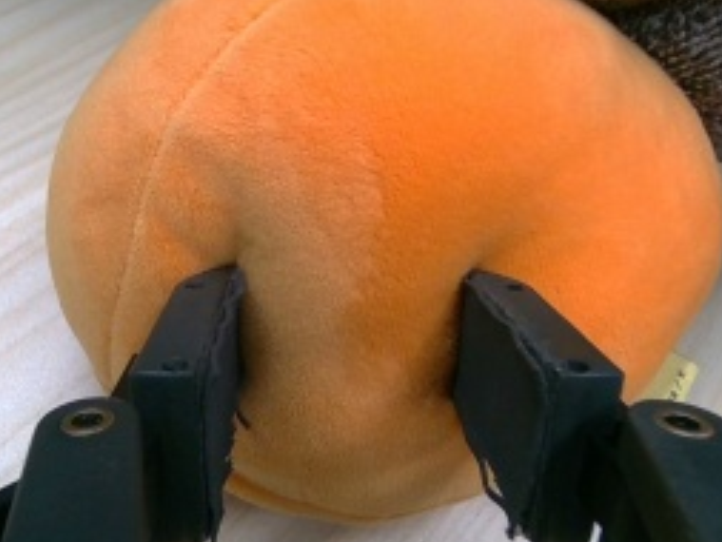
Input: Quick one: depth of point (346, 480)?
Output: 4.4 in.
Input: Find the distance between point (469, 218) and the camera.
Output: 3.8 in.
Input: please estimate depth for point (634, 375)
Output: 4.6 in.
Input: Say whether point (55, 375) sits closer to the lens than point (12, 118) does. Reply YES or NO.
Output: YES.
